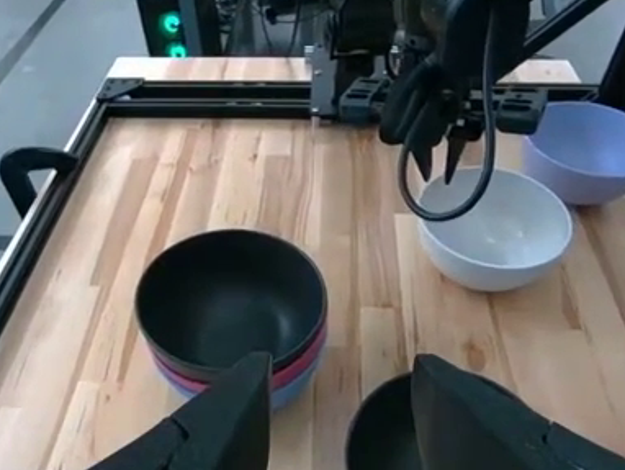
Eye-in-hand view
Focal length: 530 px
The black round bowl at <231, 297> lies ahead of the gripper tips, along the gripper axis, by 37 centimetres.
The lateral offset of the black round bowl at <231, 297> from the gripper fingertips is 8 centimetres left.
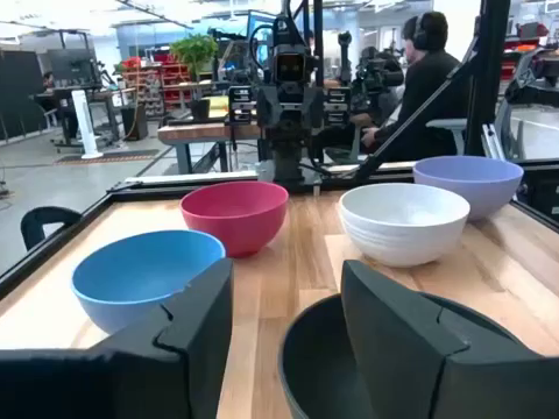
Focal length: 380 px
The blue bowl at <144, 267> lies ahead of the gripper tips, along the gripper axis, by 28 centimetres.
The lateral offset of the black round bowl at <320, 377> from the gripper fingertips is 3 centimetres right.
